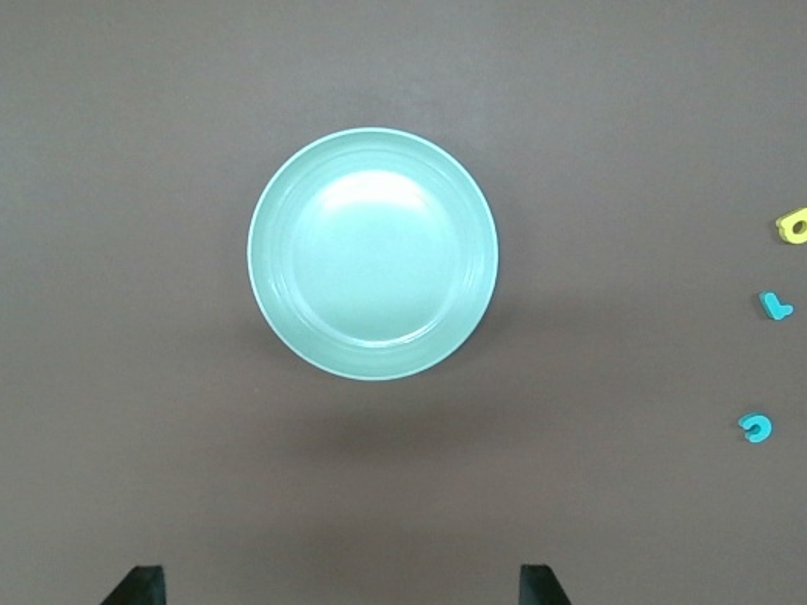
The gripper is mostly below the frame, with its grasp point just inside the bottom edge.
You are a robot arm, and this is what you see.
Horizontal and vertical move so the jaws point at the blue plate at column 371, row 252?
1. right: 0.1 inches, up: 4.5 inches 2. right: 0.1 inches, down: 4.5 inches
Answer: 1.
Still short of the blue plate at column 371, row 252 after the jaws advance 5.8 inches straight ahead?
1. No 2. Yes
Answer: 2.
